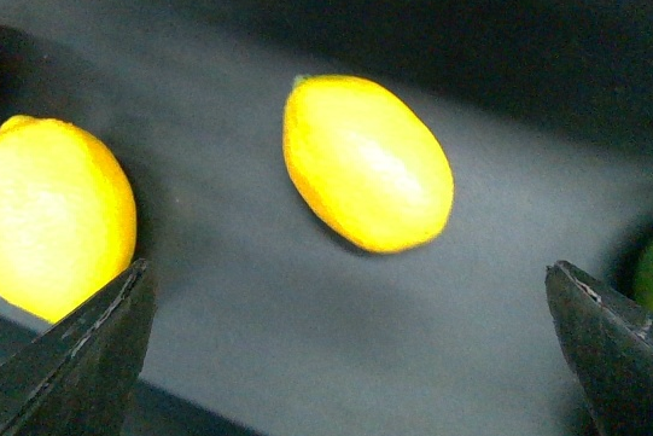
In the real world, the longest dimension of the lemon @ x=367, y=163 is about 8 cm.
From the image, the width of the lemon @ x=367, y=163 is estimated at 6 cm.
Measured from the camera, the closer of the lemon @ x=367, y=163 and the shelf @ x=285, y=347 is the lemon.
